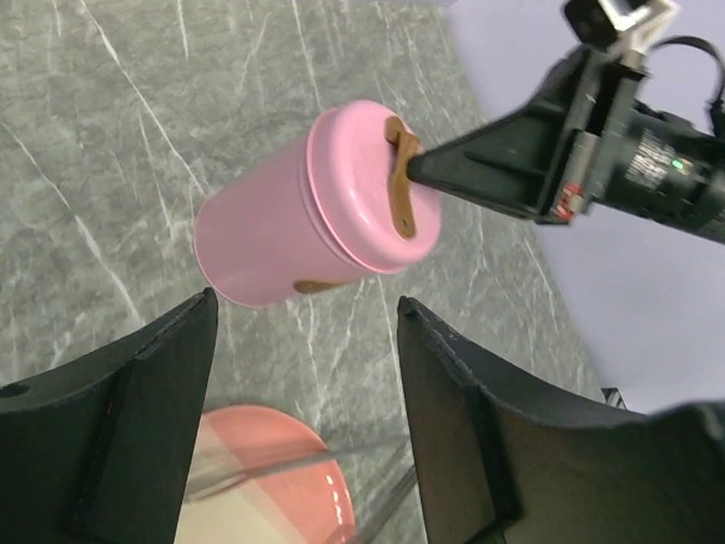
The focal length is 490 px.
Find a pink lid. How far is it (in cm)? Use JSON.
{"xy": [350, 154], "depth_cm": 27.2}
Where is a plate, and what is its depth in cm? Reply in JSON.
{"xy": [300, 505], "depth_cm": 37.2}
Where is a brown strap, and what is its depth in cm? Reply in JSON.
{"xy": [408, 145], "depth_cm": 29.9}
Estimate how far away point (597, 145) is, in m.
0.261
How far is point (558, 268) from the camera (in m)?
0.805
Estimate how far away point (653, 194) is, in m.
0.272
